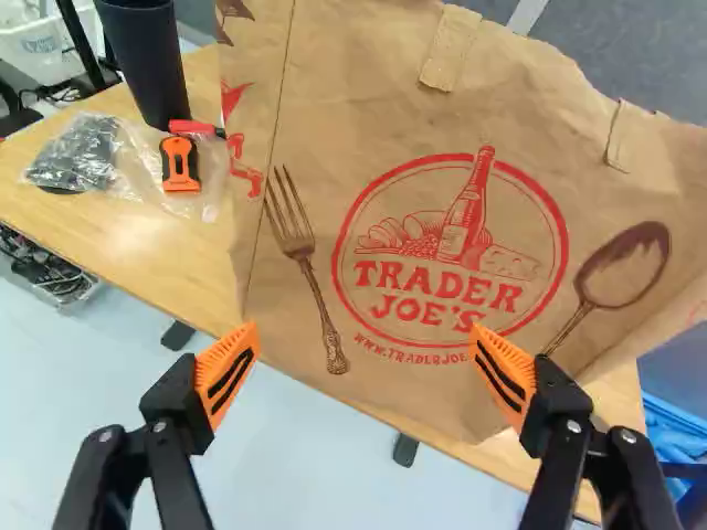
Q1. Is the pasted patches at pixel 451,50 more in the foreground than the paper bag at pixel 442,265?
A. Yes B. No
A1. A. Yes

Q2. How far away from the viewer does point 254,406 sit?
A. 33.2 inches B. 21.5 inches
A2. A. 33.2 inches

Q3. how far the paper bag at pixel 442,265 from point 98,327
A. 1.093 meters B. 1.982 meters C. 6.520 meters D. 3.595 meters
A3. A. 1.093 meters

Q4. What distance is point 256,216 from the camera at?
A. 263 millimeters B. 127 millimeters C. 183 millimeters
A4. C. 183 millimeters

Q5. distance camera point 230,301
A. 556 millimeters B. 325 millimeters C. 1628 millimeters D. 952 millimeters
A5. B. 325 millimeters

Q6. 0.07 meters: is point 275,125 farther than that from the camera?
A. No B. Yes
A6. B. Yes

